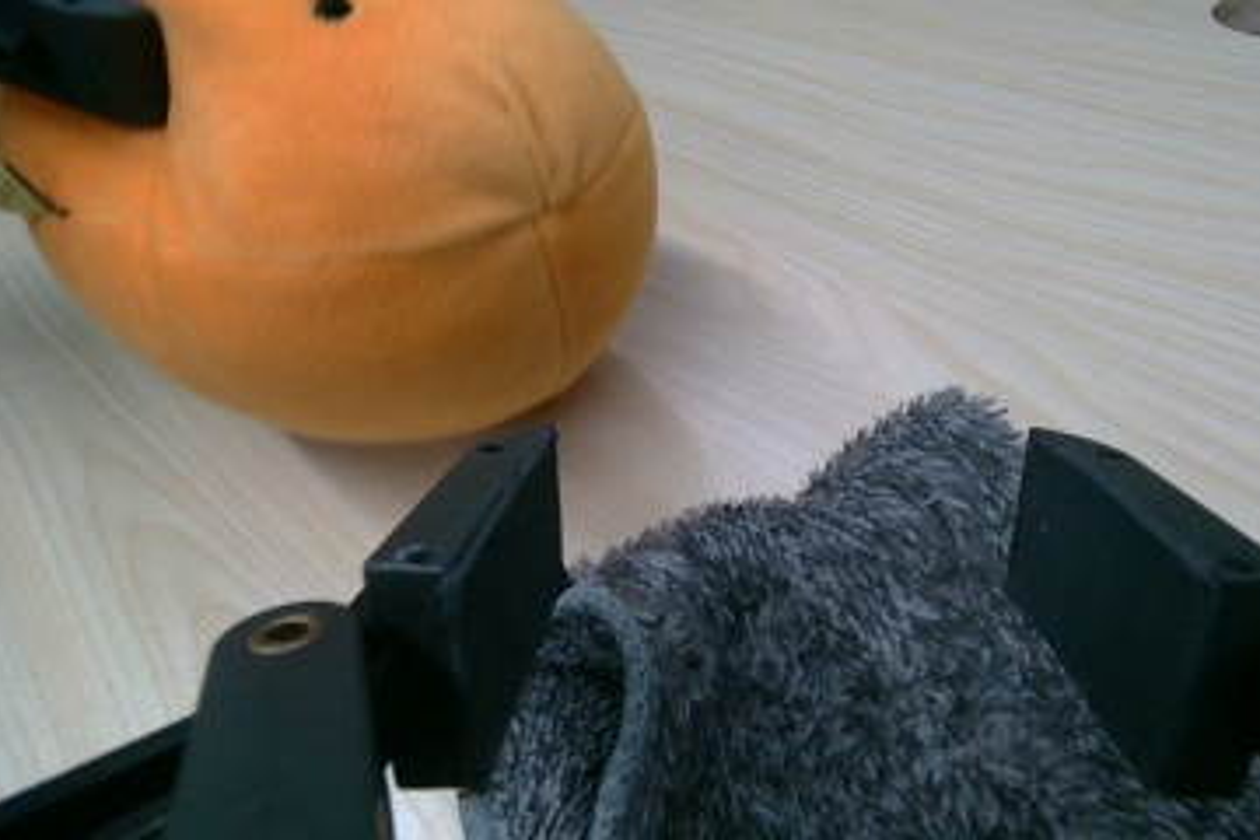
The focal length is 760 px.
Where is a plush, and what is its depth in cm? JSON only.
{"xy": [362, 246], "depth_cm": 14.8}
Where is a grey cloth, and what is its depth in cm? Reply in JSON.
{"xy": [799, 684], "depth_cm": 13.6}
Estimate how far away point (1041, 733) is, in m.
0.122
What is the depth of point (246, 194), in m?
0.146
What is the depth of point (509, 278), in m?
0.159
